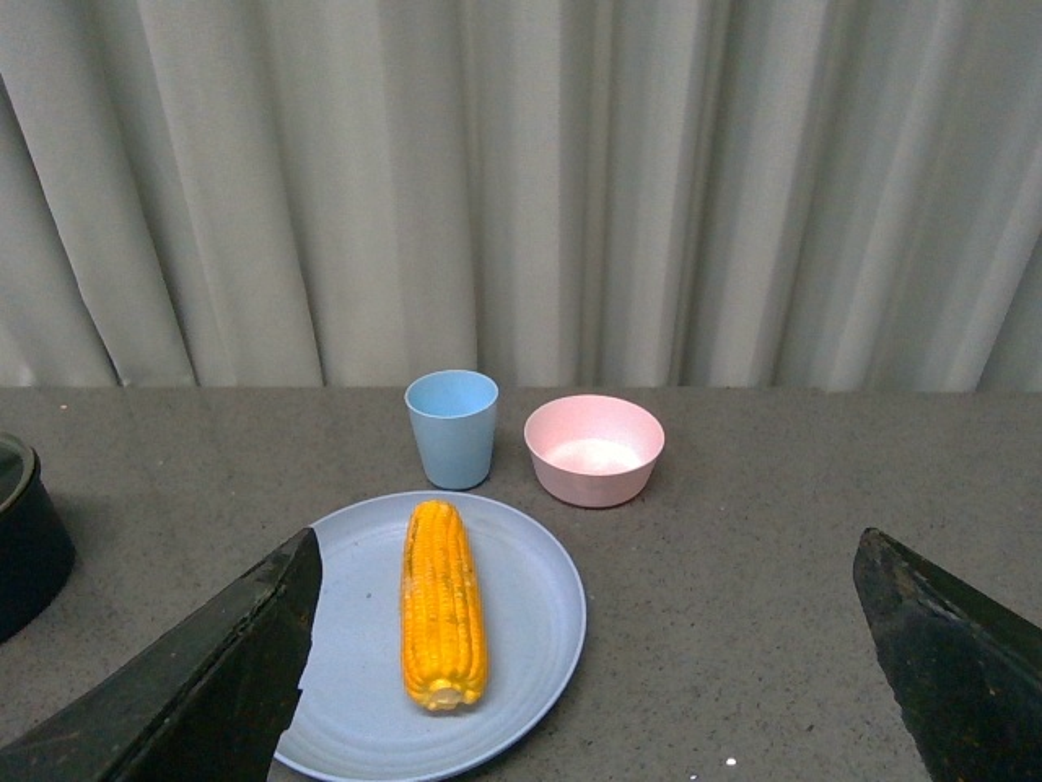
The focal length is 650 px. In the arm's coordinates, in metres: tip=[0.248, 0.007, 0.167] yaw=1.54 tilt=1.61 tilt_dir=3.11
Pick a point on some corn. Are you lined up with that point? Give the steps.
Corn: at (443, 605)
Going straight down, the gripper lands: below the image
Gap right in the image ≈ -0.061 m
Gap up in the image ≈ 0.206 m
Image right, in the arm's axes = (cos(yaw), sin(yaw)) = (cos(1.54), sin(1.54)) = (0.031, 1.000)
Image up, in the arm's axes = (-sin(yaw), cos(yaw)) = (-1.000, 0.031)
Move = gap right * image right + gap up * image up = -0.061 * (0.031, 1.000) + 0.206 * (-1.000, 0.031) = (-0.208, -0.055) m
Target = tip + move = (0.248, 0.007) + (-0.208, -0.055) = (0.040, -0.048) m
Length of the move = sqrt((-0.208)^2 + (-0.055)^2) = 0.215 m
Lined up (within 0.02 m)? 0.215 >= 0.02, so no
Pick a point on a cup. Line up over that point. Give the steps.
Cup: at (451, 427)
Going straight down, the gripper lands: below the image
Gap right in the image ≈ -0.070 m
Gap up in the image ≈ 0.370 m
Image right, in the arm's axes = (cos(yaw), sin(yaw)) = (cos(1.54), sin(1.54)) = (0.031, 1.000)
Image up, in the arm's axes = (-sin(yaw), cos(yaw)) = (-1.000, 0.031)
Move = gap right * image right + gap up * image up = -0.070 * (0.031, 1.000) + 0.370 * (-1.000, 0.031) = (-0.372, -0.059) m
Target = tip + move = (0.248, 0.007) + (-0.372, -0.059) = (-0.124, -0.052) m
Length of the move = sqrt((-0.372)^2 + (-0.059)^2) = 0.377 m
Lined up before moving (within 0.02 m)? 0.377 >= 0.02, so no
